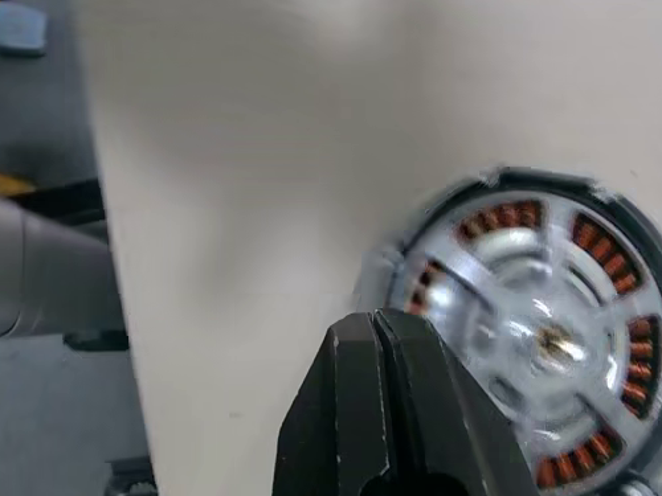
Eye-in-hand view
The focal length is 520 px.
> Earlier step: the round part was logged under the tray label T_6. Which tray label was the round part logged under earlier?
It was logged under the tray label T_6.
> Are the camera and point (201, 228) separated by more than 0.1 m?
Yes.
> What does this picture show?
It shows a dark gripper over a light table, next to a round silver part with copper coils inside.
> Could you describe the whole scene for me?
A round metal motor-like part with copper windings showing through its openings sits on a pale tabletop, with a dark gripper in front of it. Along the left, past the table's edge, there is a grey floor and a grey cylindrical object. The picture is somewhat blurred.
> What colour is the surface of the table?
It is a pale beige or off-white.
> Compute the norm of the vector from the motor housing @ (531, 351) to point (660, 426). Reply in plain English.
Approximately 0.035 m.
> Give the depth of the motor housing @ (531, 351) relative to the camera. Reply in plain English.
About 0.119 m from the camera.
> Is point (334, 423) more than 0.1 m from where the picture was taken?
No.
